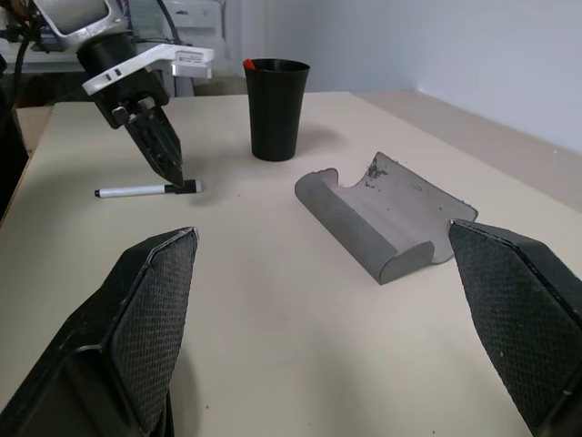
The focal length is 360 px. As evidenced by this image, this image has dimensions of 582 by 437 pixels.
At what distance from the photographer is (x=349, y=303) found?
272 mm

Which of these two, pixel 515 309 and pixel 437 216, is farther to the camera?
pixel 437 216

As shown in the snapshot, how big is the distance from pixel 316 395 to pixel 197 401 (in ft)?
0.224

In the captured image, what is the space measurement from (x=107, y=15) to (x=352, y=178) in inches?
11.81

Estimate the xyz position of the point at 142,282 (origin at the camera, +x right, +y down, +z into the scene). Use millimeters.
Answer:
(-27, 12, 67)

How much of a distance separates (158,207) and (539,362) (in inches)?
13.73

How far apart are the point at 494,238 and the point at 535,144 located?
2.161 feet

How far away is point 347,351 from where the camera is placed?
0.235 metres

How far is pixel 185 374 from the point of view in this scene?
216 millimetres

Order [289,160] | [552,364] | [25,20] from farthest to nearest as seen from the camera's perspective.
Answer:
[289,160] > [25,20] > [552,364]

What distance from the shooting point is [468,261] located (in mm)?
90

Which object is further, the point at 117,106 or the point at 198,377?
the point at 117,106

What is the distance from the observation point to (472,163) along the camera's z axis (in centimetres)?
51.4

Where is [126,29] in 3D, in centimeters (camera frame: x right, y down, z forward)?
(-14.1, -16.4, 31.5)

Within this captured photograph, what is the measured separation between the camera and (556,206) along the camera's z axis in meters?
0.423

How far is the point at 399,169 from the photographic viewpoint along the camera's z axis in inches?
15.50

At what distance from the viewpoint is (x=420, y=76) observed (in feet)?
2.707

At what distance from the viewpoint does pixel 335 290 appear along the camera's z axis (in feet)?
0.928

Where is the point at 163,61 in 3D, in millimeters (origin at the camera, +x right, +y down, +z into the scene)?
(-108, -135, 311)

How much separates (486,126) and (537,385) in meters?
0.715

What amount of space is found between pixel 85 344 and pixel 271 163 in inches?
16.61

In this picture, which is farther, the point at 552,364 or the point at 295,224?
the point at 295,224

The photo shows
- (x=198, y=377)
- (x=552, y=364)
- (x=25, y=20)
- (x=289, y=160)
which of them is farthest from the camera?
(x=289, y=160)
